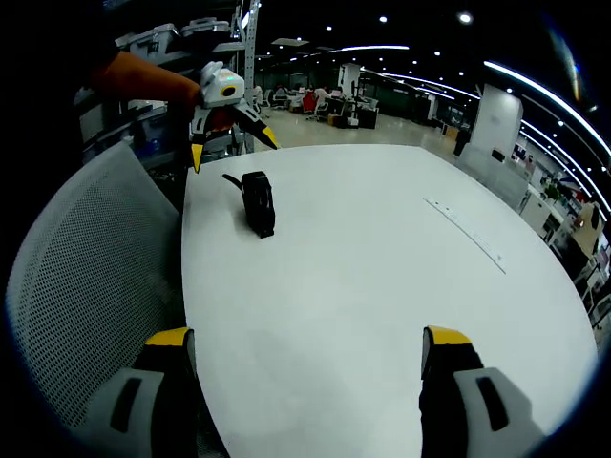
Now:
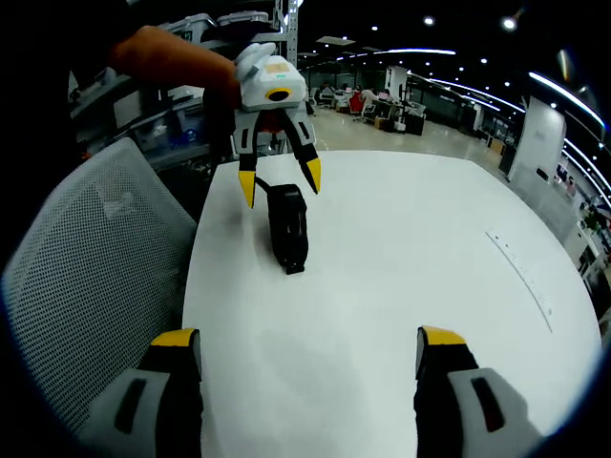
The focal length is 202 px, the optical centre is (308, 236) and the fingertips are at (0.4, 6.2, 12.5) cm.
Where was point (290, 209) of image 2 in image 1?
[260, 188]
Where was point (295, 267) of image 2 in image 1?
[267, 232]
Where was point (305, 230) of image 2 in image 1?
[272, 204]
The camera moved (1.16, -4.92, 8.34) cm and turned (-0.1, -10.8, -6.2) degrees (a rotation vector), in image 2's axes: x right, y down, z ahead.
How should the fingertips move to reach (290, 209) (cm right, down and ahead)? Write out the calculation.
In image 1: (260, 188)
Lens distortion: too large to triangulate
Depth by eye ≈ 22.9 cm
Right of the camera = (x − centre x) × depth ÷ focal length = (290 − 308) × 22.9 ÷ 202 = -2.0 cm
Down from the camera = (y − centre y) × depth ÷ focal length = (209 − 236) × 22.9 ÷ 202 = -3.1 cm
Offset = (right, down, depth) − fingertips = (-2.0, -3.1, 22.9) − (0.4, 6.2, 12.5) = (-2.4, -9.3, 10.4) cm
If I closed now, would that point be between the fingertips? no
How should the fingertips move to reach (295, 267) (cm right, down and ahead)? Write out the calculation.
In image 1: (267, 232)
Lens distortion: small
Corrected for the turn = (267, 232) rotated by (0.1, 10.8, 6.2) degrees = (306, 229)
Disparity in y = 229 − 267 = -38 px
Pixels from centre = 229 − 236 = -7 px
Depth = (focal length × move down − pixels from centre × move ahead) ÷ disparity = (202 × (-4.92) − (-7) × 8.34) ÷ (-38) = (-993.84 − (-58.38)) ÷ (-38) = -935.46 ÷ (-38) = 24.6 cm
Right of the camera = (x − centre x) × depth ÷ focal length = (295 − 308) × 24.6 ÷ 202 = -1.6 cm
Down from the camera = (y − centre y) × depth ÷ focal length = (267 − 236) × 24.6 ÷ 202 = 3.8 cm
Offset = (right, down, depth) − fingertips = (-1.6, 3.8, 24.6) − (0.4, 6.2, 12.5) = (-2.0, -2.4, 12.1) cm
If I closed now, would that point be between the fingertips? no
